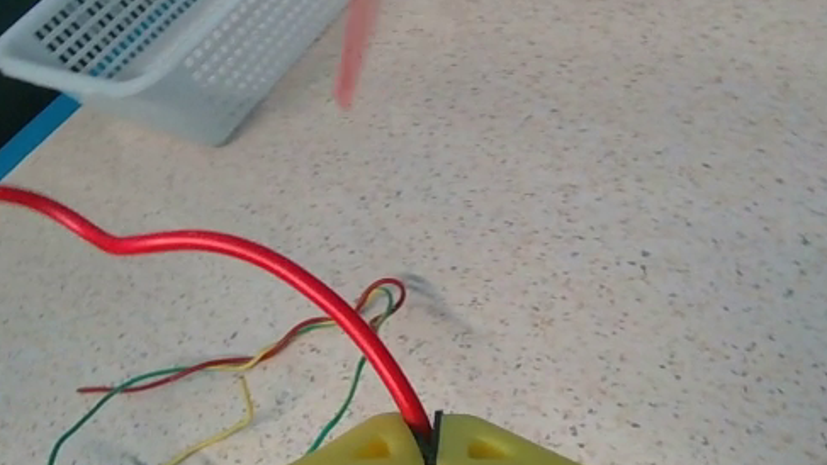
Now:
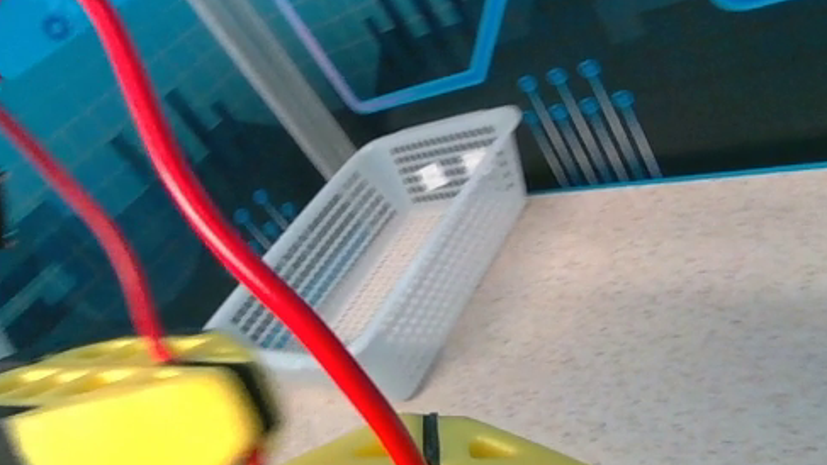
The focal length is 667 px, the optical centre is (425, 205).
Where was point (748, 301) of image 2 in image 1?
[572, 92]
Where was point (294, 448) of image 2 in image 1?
[96, 181]
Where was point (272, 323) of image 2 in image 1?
[87, 46]
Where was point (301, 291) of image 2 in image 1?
[125, 16]
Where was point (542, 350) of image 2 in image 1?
[363, 113]
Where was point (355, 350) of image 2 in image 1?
[149, 80]
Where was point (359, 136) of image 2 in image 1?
out of view
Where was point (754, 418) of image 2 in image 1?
[540, 204]
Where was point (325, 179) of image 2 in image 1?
out of view
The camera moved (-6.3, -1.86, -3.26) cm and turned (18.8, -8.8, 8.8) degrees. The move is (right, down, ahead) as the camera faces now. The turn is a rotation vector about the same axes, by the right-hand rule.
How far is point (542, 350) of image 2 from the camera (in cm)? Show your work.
Same point in image 1: (363, 113)
Lens distortion: small
Without the rotation = (363, 113) rotated by (-18.8, 8.8, -8.8) degrees = (470, 336)
Parallax in x = 470 - 542 = -72 px
Pixels from centre = 470 - 425 = 45 px
Depth = (focal length * move right - pixels from centre * move ahead) / parallax = (667 * (-6.3) - 45 * (-3.26)) / (-72) = (-4202.1 - (-146.7)) / (-72) = -4055.4 / (-72) = 56.3 cm
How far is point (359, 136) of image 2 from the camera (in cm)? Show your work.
Same point in image 1: out of view, so can't triangulate
Depth ~ 90.2 cm
